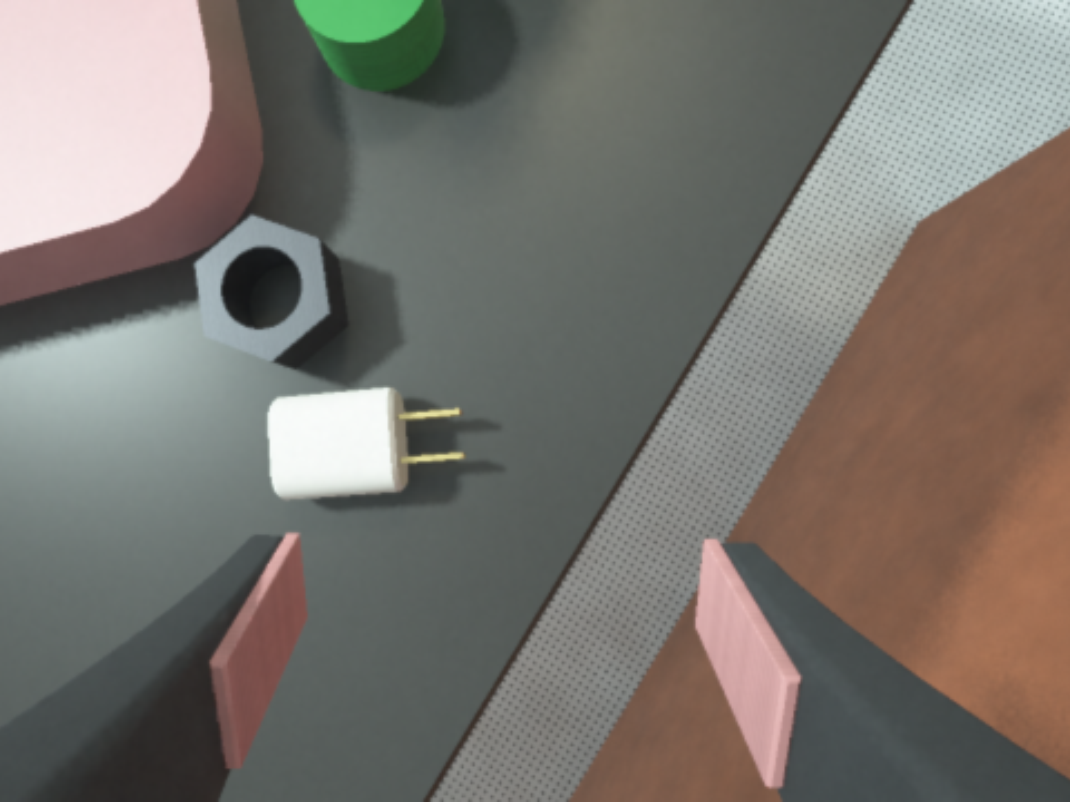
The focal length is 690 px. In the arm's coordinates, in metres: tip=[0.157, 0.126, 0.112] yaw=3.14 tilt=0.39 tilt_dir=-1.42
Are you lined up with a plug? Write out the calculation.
Plug: pixel (342, 444)
Spot straight below the gripper: (520, 519)
Error right in the picture ~ -0.050 m
Error up in the picture ~ 0.022 m
Picture right, in the arm's axes = (cos(yaw), sin(yaw)) = (cos(3.14), sin(3.14)) = (-1.000, 0.002)
Picture up, in the arm's axes = (-sin(yaw), cos(yaw)) = (-0.002, -1.000)
Move = error right * picture right + error up * picture up = -0.050 * (-1.000, 0.002) + 0.022 * (-0.002, -1.000) = (0.050, -0.022) m
New position = tip + move = (0.157, 0.126) + (0.050, -0.022) = (0.207, 0.104) m
Distance to move = sqrt(0.050**2 + (-0.022)**2) = 0.055 m
Lined up (within 0.02 m)? 0.055 >= 0.02, so no
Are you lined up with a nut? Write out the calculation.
Nut: pixel (241, 275)
Spot straight below the gripper: (520, 519)
Error right in the picture ~ -0.086 m
Error up in the picture ~ 0.075 m
Picture right, in the arm's axes = (cos(yaw), sin(yaw)) = (cos(3.14), sin(3.14)) = (-1.000, 0.002)
Picture up, in the arm's axes = (-sin(yaw), cos(yaw)) = (-0.002, -1.000)
Move = error right * picture right + error up * picture up = -0.086 * (-1.000, 0.002) + 0.075 * (-0.002, -1.000) = (0.086, -0.075) m
New position = tip + move = (0.157, 0.126) + (0.086, -0.075) = (0.243, 0.051) m
Distance to move = sqrt(0.086**2 + (-0.075)**2) = 0.114 m
Lined up (within 0.02 m)? 0.114 >= 0.02, so no
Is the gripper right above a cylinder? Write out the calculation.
Cylinder: pixel (375, 38)
Spot straight below the gripper: (520, 519)
Error right in the picture ~ -0.040 m
Error up in the picture ~ 0.138 m
Picture right, in the arm's axes = (cos(yaw), sin(yaw)) = (cos(3.14), sin(3.14)) = (-1.000, 0.002)
Picture up, in the arm's axes = (-sin(yaw), cos(yaw)) = (-0.002, -1.000)
Move = error right * picture right + error up * picture up = -0.040 * (-1.000, 0.002) + 0.138 * (-0.002, -1.000) = (0.040, -0.138) m
New position = tip + move = (0.157, 0.126) + (0.040, -0.138) = (0.197, -0.012) m
Distance to move = sqrt(0.040**2 + (-0.138)**2) = 0.144 m
Lined up (within 0.02 m)? 0.144 >= 0.02, so no
